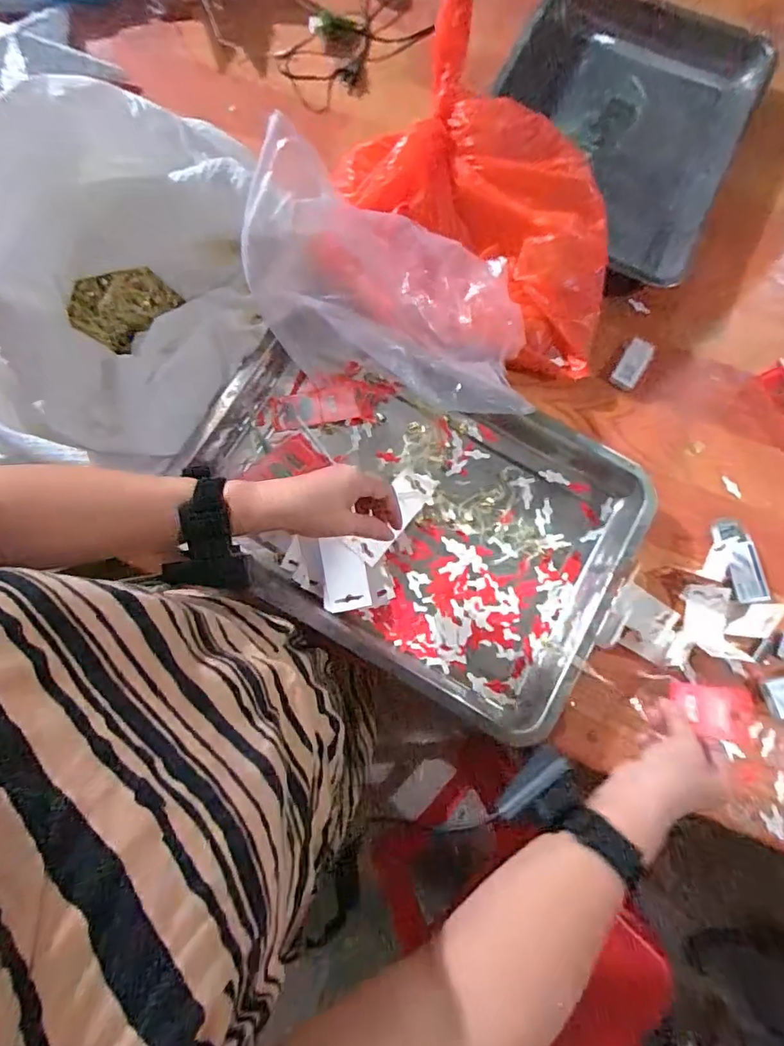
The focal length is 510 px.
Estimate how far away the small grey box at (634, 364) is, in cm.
65.4
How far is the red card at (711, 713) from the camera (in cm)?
46.8
